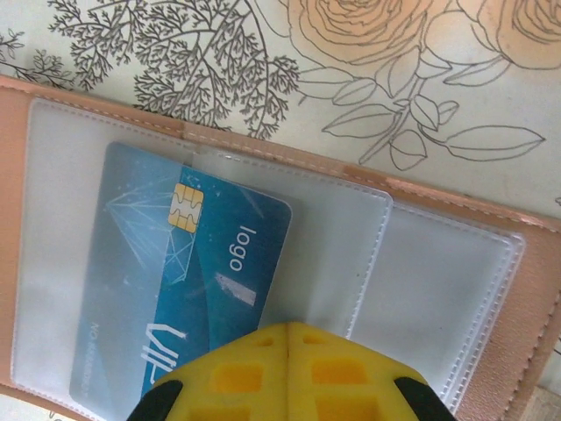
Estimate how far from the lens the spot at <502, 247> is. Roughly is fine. Its depth is about 83mm.
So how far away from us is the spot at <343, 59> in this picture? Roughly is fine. Somewhere near 85mm.
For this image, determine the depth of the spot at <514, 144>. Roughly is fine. About 79mm from the camera.
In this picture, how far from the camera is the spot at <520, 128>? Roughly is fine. Depth: 78mm.
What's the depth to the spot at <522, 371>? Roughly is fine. The depth is 86mm.
